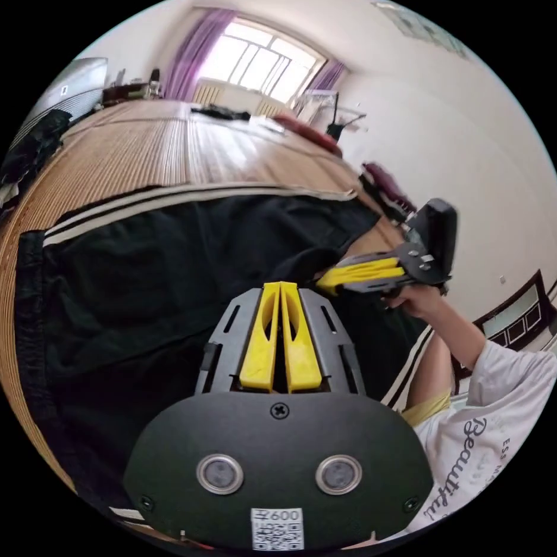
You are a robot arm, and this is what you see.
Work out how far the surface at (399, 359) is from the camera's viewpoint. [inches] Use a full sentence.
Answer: The z-distance from the camera to the surface at (399, 359) is 13.9 inches.
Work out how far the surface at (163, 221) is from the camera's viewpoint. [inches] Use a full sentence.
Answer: The z-distance from the camera to the surface at (163, 221) is 10.6 inches.
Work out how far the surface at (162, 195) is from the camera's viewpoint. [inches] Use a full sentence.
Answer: The z-distance from the camera to the surface at (162, 195) is 12.0 inches.
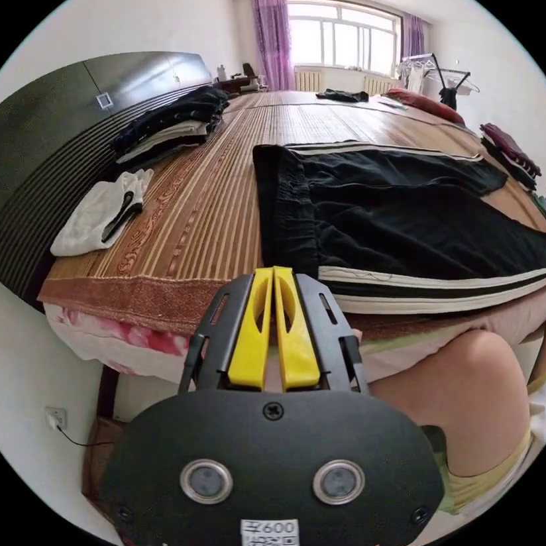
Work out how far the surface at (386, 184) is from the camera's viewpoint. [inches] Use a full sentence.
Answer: The z-distance from the camera to the surface at (386, 184) is 15.5 inches.
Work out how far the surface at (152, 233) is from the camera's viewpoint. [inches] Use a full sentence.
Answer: The z-distance from the camera to the surface at (152, 233) is 14.5 inches.
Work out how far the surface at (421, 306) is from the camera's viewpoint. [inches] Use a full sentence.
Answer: The z-distance from the camera to the surface at (421, 306) is 9.1 inches.
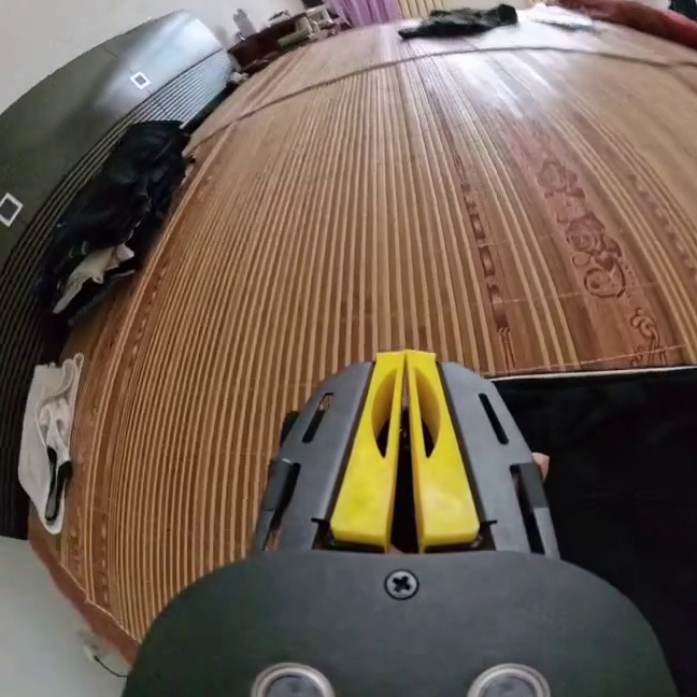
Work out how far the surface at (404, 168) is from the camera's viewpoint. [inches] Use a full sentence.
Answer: The z-distance from the camera to the surface at (404, 168) is 17.7 inches.
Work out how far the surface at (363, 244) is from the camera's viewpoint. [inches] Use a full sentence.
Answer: The z-distance from the camera to the surface at (363, 244) is 16.1 inches.
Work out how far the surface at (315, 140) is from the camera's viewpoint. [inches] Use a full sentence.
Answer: The z-distance from the camera to the surface at (315, 140) is 23.5 inches.
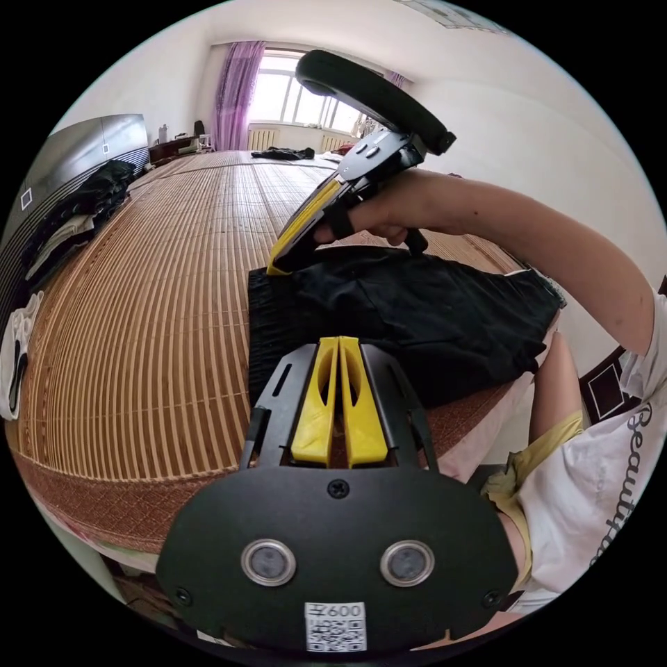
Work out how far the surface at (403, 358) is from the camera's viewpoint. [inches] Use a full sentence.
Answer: The z-distance from the camera to the surface at (403, 358) is 10.5 inches.
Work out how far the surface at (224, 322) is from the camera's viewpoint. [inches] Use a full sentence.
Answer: The z-distance from the camera to the surface at (224, 322) is 9.9 inches.
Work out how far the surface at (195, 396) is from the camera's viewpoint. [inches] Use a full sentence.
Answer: The z-distance from the camera to the surface at (195, 396) is 7.3 inches.
